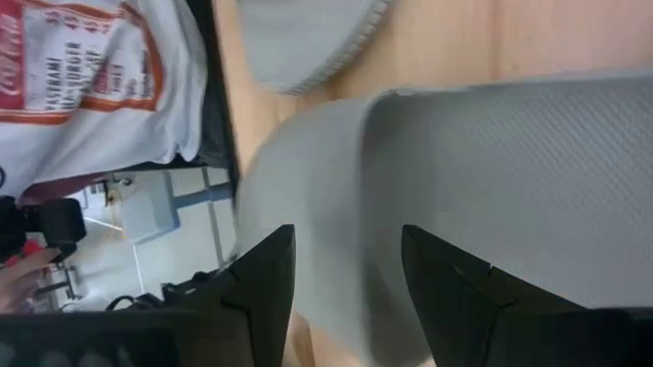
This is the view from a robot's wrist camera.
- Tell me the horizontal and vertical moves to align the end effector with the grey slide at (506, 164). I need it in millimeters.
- 58 millimetres right, then 17 millimetres up.
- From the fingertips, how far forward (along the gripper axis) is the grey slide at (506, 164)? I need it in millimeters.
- 24 millimetres.
